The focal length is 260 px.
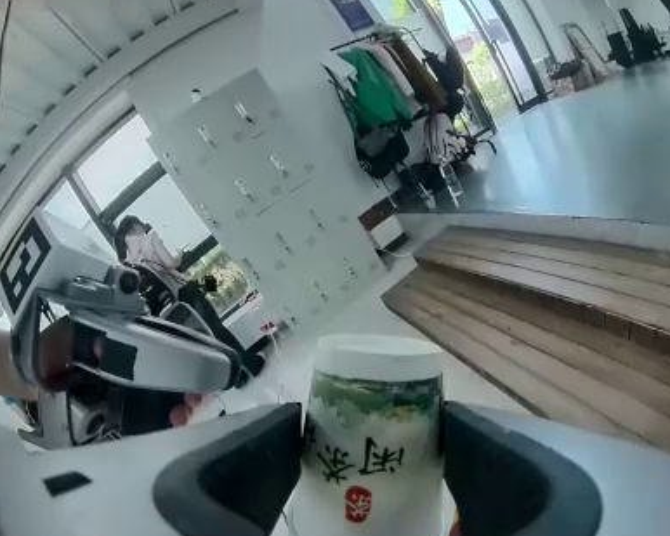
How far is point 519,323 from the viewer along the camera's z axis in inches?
33.22

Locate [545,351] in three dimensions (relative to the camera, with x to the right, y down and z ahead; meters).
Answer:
(0.699, 0.278, 0.683)

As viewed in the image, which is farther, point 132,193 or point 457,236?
point 132,193

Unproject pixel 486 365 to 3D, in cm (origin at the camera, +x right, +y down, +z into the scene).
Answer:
(54.1, 35.2, 80.8)

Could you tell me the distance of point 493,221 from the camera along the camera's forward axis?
1293 millimetres

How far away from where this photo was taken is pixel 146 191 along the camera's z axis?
2.23 m

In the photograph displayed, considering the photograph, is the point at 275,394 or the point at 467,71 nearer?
the point at 275,394

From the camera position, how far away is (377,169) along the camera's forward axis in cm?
217.0

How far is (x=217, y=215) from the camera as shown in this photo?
1754 mm

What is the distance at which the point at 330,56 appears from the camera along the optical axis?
191.2cm

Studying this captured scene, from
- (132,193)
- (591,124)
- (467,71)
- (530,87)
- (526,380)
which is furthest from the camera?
(530,87)

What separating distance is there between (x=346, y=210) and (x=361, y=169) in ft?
2.17

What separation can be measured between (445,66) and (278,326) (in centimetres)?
296.9

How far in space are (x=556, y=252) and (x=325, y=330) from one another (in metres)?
1.62

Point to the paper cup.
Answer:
(367,458)

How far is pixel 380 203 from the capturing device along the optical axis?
2494mm

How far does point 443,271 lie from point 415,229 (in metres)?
0.89

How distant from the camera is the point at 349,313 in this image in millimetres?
2001
